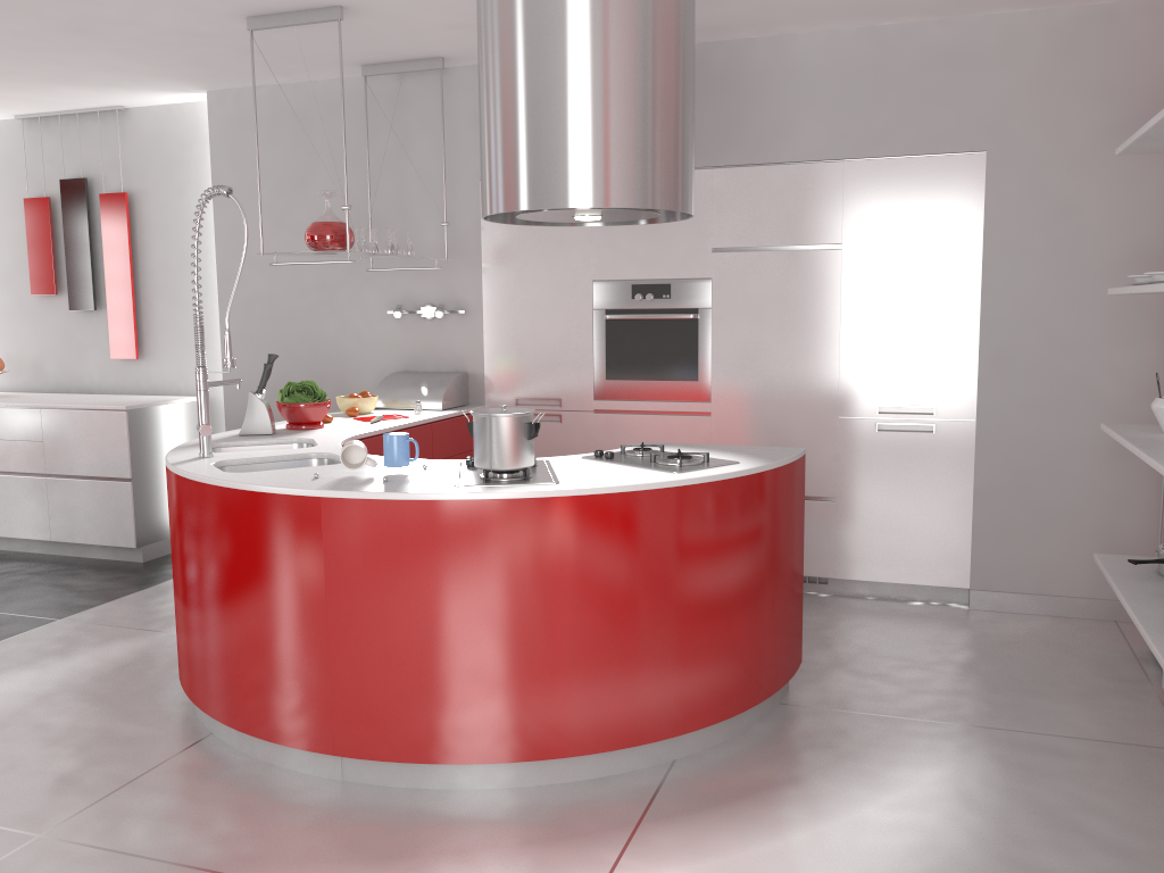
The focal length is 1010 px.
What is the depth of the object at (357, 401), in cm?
493.1
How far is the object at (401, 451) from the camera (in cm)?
313.2
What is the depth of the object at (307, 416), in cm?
434.0
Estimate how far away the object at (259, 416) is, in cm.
413.1
